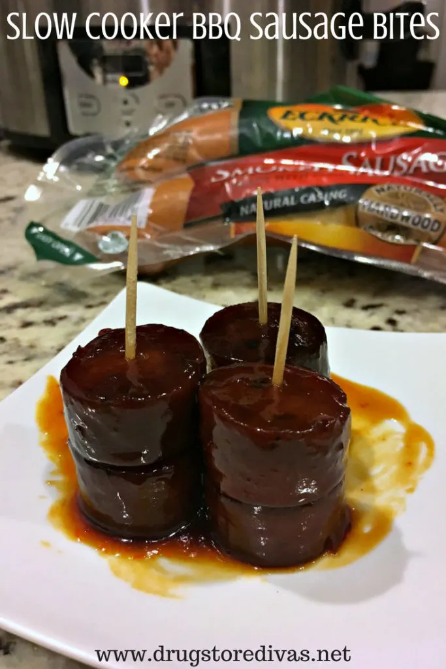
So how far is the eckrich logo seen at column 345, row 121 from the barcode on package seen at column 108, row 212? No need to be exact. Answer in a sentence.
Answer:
The barcode on package seen at column 108, row 212 lies at a distance from the eckrich logo seen at column 345, row 121 of about 9 cm.
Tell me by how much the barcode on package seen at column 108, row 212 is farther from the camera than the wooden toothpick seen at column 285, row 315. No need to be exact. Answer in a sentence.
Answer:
The barcode on package seen at column 108, row 212 sits deeper in the scene than the wooden toothpick seen at column 285, row 315, by 13 cm.
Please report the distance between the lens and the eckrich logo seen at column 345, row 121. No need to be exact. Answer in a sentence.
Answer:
The eckrich logo seen at column 345, row 121 is at a depth of 33 cm.
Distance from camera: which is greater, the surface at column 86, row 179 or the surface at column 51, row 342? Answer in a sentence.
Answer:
Measured from the camera, the farther of the surface at column 86, row 179 and the surface at column 51, row 342 is the surface at column 86, row 179.
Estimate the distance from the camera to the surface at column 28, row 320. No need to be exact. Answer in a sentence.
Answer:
As far as I can tell, the surface at column 28, row 320 is 31 cm from the camera.
